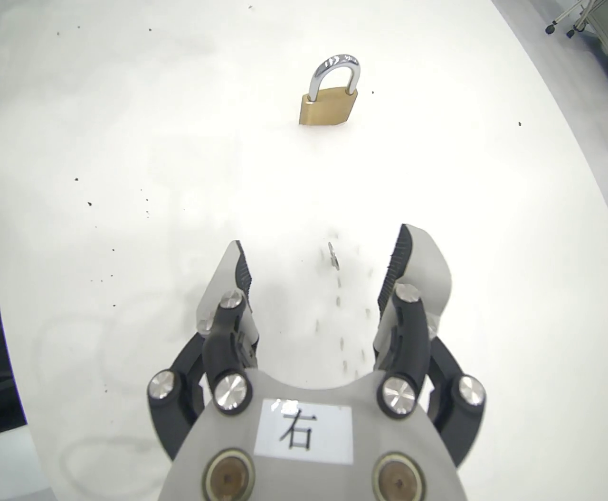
Tell me the distance between the small silver key seen at (334, 256) and the padlock seen at (327, 106). No need to be exact.
Answer: 0.12 metres
Depth estimate for the point at (127, 211), please. No need to be exact.
Answer: 0.16 metres
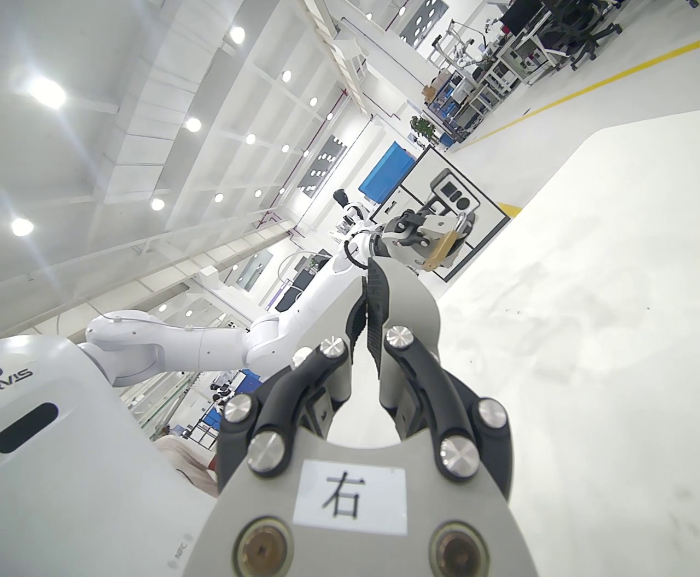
Tell me the distance between the point at (485, 62) and the padlock seen at (443, 248). No need to be exact.
Answer: 5.56 metres
Depth estimate for the point at (92, 39), please. No need to be exact.
Answer: 1.89 metres
